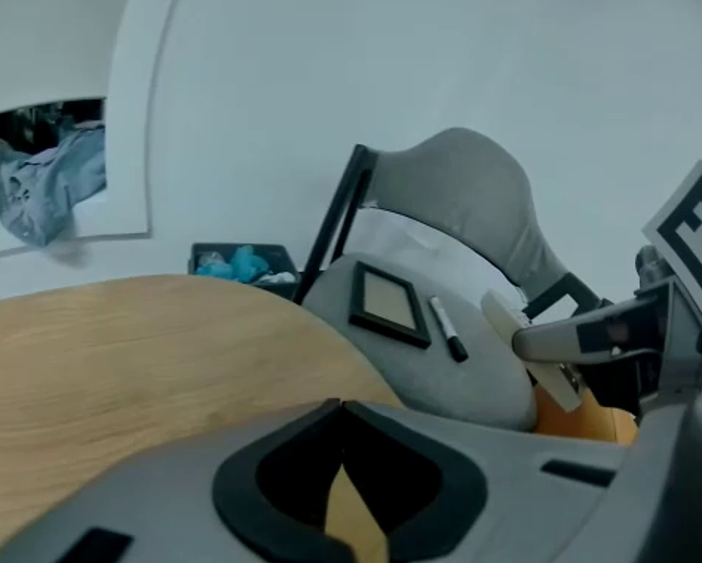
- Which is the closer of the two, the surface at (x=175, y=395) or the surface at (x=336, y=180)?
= surface at (x=175, y=395)
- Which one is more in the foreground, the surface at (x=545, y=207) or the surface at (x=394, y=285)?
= surface at (x=394, y=285)
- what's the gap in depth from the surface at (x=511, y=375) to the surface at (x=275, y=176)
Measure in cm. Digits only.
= 29.6
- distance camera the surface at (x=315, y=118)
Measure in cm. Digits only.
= 55.4
